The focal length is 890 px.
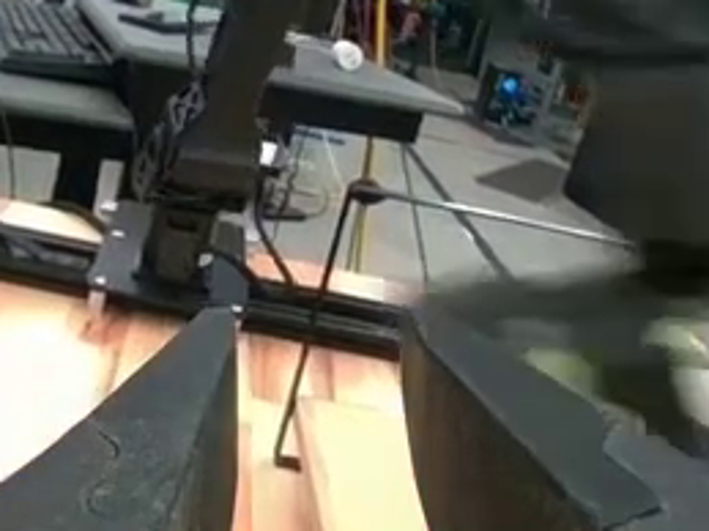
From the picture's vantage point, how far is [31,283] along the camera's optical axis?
67.2cm

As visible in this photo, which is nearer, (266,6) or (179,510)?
(179,510)

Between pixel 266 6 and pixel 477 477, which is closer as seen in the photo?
pixel 477 477

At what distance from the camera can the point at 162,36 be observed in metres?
1.10

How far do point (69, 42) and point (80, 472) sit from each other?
44.78 inches

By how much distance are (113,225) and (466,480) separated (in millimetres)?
699

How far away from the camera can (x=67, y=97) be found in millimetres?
986

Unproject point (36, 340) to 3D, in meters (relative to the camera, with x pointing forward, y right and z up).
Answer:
(0.599, -0.221, -0.052)

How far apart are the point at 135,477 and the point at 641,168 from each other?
0.20 m

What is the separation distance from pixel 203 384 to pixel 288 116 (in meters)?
1.00

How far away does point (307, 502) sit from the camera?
20.70 inches

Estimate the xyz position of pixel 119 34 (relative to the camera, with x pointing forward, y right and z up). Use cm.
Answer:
(105.7, -29.3, 28.8)

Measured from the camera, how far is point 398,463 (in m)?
0.53

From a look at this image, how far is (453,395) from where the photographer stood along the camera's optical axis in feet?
0.28

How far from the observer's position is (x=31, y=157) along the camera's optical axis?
0.96m

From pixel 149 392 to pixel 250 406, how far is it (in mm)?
531

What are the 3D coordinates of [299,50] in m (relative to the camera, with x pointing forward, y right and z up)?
(1.186, -0.076, 0.293)

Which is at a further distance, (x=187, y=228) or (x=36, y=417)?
(x=187, y=228)

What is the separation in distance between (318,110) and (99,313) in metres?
0.49

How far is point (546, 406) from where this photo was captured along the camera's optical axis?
8.0cm

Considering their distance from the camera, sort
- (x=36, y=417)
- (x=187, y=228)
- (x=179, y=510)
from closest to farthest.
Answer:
(x=179, y=510)
(x=36, y=417)
(x=187, y=228)

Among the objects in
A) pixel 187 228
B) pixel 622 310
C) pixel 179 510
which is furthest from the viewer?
pixel 187 228

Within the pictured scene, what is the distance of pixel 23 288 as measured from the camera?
2.165 ft
